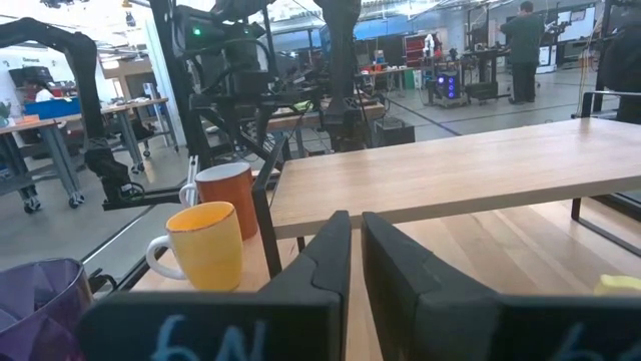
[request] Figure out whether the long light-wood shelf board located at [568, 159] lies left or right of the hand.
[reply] right
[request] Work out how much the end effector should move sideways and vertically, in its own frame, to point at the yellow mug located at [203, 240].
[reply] 14.7 cm left, 14.6 cm down
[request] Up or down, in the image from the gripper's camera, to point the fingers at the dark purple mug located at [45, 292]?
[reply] down
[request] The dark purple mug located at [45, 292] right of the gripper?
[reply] no
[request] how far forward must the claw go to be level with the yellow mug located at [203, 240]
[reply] about 23.6 cm
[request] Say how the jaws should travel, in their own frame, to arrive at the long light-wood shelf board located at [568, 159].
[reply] 21.6 cm right, 3.0 cm down, 18.4 cm forward
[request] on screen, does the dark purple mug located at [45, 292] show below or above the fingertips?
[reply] below
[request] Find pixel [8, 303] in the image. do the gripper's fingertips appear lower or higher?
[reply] higher
